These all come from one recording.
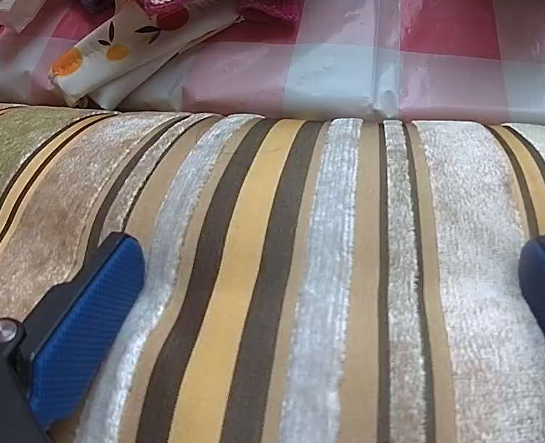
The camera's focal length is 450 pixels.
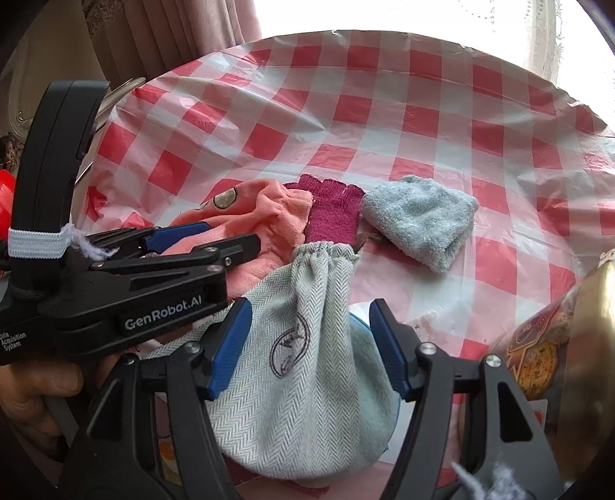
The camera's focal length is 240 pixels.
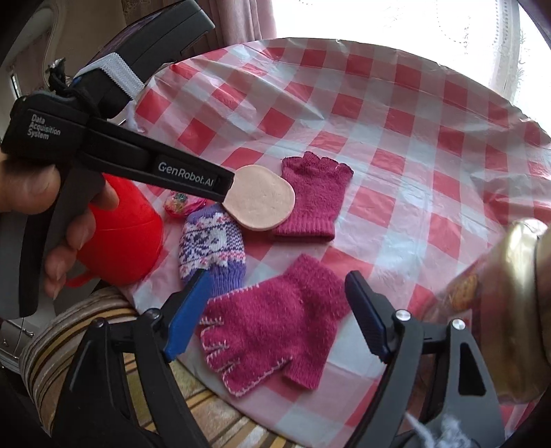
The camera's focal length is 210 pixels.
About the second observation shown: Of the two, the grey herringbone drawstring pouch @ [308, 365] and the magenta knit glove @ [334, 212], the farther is the magenta knit glove.
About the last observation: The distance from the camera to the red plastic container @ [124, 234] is 19.0 cm.
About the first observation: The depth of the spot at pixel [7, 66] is 25.4 cm.
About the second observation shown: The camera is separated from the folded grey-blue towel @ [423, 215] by 20.3 cm.
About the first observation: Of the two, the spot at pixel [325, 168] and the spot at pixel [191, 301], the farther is the spot at pixel [325, 168].
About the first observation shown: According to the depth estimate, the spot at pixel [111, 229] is 12.8 cm from the camera.
